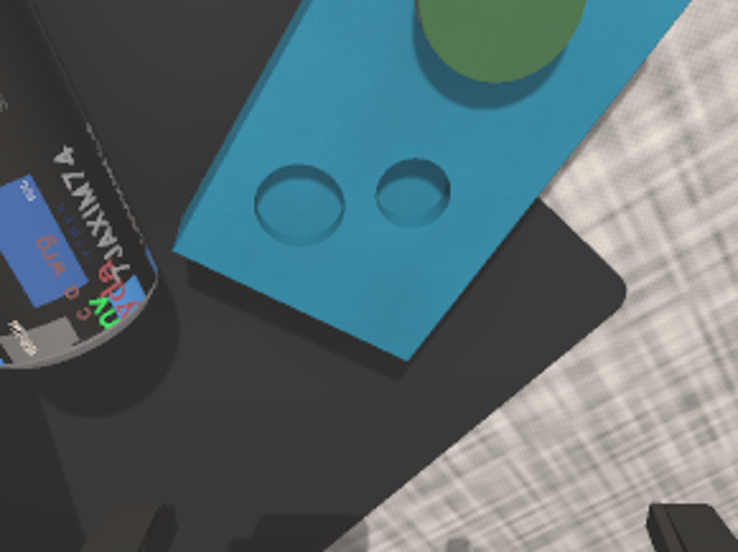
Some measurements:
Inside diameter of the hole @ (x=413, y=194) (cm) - 2.1 centimetres
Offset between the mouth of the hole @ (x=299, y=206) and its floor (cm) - 0.6 centimetres
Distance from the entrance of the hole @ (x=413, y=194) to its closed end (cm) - 0.8 centimetres
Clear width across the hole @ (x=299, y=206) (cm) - 2.5 centimetres
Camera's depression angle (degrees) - 59°
